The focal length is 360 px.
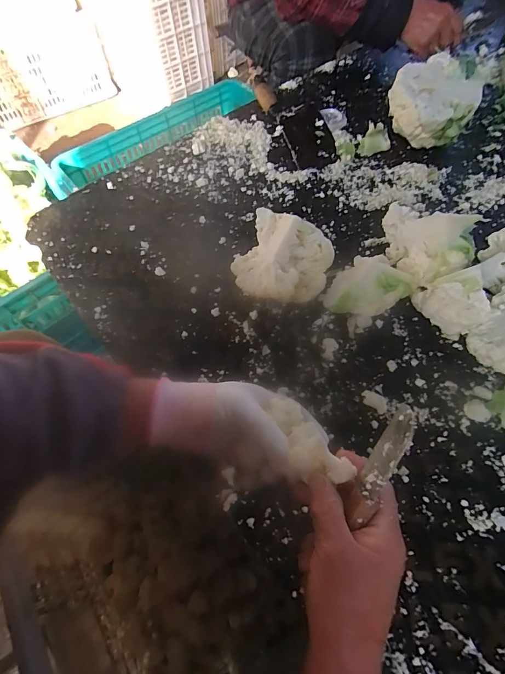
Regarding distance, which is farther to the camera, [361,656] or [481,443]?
[481,443]

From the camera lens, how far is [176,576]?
587 mm

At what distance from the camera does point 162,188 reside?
61.3 centimetres

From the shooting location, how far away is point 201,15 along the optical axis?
4.127ft

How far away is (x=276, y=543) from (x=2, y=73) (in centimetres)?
165.9

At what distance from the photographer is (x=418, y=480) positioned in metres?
0.369

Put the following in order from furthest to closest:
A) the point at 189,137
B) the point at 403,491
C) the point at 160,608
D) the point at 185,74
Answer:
the point at 185,74 > the point at 189,137 > the point at 160,608 > the point at 403,491

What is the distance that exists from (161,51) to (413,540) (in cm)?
164.4

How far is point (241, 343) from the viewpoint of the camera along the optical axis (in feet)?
1.497

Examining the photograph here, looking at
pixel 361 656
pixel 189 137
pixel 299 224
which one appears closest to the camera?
pixel 361 656

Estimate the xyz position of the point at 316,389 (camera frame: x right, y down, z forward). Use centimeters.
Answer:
(7.5, 6.1, 42.0)

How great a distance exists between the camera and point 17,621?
418 millimetres

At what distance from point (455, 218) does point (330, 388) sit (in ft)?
0.780

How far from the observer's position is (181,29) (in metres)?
1.250

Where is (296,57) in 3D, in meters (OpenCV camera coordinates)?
(0.097, -0.615, 0.794)

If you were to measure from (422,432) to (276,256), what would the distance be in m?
0.256

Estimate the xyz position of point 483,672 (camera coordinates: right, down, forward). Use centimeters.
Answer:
(19.3, 28.0, 30.1)

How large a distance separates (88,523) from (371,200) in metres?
0.723

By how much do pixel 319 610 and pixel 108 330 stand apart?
0.390 meters

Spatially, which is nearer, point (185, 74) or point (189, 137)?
point (189, 137)

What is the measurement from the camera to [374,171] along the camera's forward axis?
0.593 meters

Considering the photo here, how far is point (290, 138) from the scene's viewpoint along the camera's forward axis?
645 mm

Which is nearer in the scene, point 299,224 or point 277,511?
point 277,511
